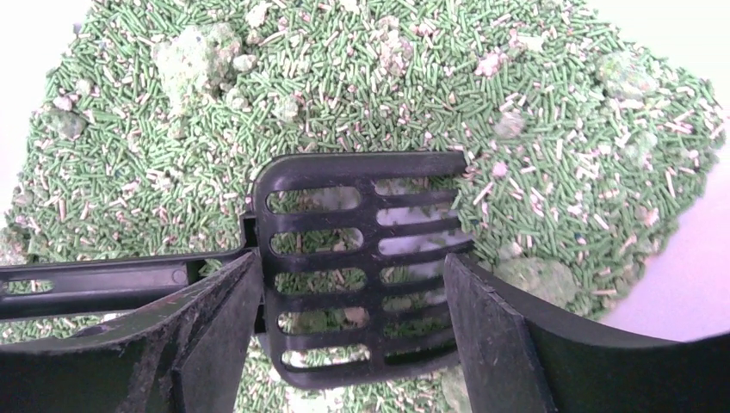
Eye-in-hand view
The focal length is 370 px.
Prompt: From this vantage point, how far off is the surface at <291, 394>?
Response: The depth is 4.0 cm.

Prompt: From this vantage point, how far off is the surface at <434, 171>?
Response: The depth is 15.0 cm.

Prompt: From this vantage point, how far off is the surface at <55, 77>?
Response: The depth is 16.9 cm.

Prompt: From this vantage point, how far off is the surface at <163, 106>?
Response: The depth is 17.7 cm.

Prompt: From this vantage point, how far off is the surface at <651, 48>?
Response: The depth is 15.0 cm.

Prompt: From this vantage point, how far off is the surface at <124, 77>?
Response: The depth is 17.3 cm.

